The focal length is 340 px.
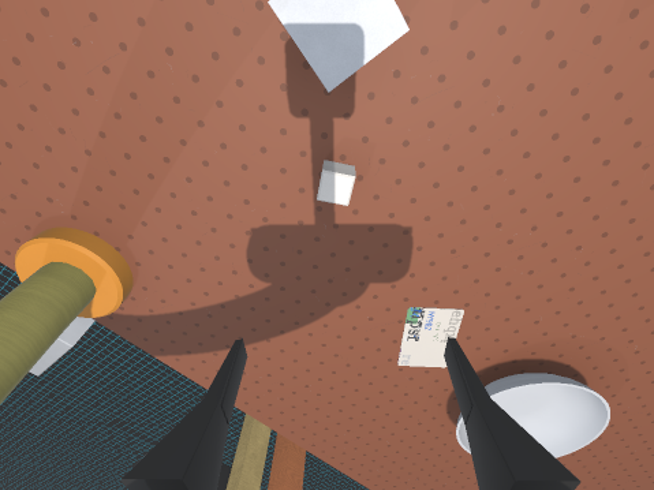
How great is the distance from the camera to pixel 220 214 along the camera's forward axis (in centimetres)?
28.0

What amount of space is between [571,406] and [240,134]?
1.465ft

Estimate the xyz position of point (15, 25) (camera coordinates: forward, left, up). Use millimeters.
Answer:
(213, 194, 137)

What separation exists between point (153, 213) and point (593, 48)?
0.33 metres

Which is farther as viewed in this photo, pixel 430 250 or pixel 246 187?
pixel 430 250

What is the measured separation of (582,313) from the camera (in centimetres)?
31.9

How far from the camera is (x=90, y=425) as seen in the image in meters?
2.25

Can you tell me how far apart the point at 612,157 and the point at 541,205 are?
54 mm

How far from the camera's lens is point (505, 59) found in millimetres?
208

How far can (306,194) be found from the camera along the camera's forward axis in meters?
0.27

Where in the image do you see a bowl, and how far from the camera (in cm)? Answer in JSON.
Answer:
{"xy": [549, 411], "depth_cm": 39.7}

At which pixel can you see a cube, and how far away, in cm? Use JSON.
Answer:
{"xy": [336, 183], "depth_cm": 23.5}

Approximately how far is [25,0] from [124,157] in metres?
0.10

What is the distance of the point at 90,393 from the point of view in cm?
205.2

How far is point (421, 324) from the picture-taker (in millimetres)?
336

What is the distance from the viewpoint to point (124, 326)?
36.0 centimetres

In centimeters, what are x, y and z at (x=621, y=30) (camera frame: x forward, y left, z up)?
(19.6, -17.6, 12.8)

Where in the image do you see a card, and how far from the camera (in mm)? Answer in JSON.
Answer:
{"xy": [428, 336], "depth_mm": 345}

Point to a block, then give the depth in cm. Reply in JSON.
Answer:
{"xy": [339, 22], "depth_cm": 16.2}

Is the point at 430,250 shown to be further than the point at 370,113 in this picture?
Yes
